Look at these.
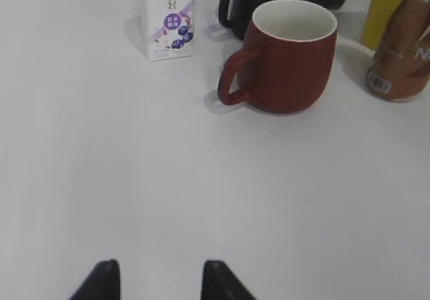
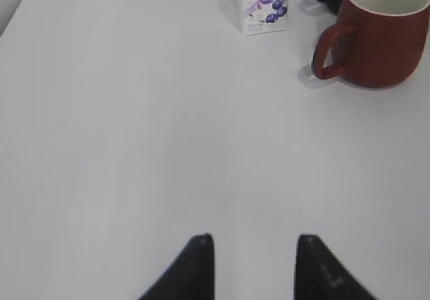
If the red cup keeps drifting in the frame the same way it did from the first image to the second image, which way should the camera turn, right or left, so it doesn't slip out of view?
Right
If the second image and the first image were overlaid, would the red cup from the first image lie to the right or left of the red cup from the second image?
Left
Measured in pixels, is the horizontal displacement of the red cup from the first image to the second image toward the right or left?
Right
